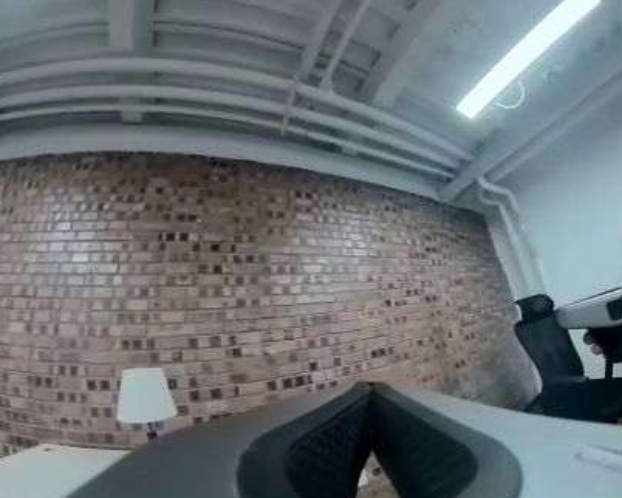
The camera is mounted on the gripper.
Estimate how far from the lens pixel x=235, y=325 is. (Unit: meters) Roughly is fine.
1.13
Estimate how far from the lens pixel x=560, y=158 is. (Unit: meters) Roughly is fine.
1.45
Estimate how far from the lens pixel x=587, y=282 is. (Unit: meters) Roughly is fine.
1.18
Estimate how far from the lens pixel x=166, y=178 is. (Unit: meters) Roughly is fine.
1.37
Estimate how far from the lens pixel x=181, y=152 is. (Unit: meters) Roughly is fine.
1.49
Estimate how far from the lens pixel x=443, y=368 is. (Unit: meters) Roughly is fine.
1.33
